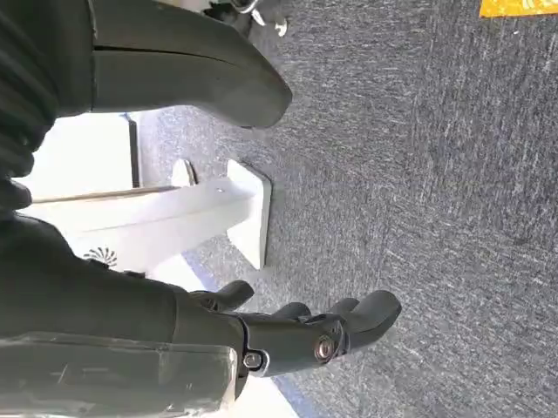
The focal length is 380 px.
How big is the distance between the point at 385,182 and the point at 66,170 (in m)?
1.959

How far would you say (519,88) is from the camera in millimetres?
454

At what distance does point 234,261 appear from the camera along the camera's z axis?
1.299m

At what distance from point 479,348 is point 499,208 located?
0.214 m

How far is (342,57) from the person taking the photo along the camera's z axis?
2.361 feet

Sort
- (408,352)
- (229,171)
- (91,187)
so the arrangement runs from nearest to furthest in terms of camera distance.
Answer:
(408,352) < (229,171) < (91,187)

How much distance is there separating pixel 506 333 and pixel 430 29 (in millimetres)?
451

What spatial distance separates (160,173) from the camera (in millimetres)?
2004

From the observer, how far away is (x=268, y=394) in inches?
43.15

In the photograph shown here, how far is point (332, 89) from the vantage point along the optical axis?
0.757 m

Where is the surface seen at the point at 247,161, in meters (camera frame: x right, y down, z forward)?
(-0.093, -0.140, 1.121)

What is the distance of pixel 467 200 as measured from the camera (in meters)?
0.532

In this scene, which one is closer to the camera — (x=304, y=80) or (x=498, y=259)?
(x=498, y=259)

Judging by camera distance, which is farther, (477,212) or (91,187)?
(91,187)

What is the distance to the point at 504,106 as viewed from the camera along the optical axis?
473 mm

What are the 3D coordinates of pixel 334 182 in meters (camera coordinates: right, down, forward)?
(0.116, -0.056, 0.788)

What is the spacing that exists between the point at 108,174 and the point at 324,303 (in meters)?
1.784

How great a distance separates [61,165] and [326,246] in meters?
1.799

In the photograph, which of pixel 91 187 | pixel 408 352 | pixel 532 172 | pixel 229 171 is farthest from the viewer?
pixel 91 187

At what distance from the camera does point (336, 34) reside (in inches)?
28.55

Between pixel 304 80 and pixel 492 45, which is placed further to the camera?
pixel 304 80

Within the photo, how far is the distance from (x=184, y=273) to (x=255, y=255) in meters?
0.790

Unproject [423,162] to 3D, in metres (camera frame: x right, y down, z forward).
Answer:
(0.229, -0.074, 0.591)
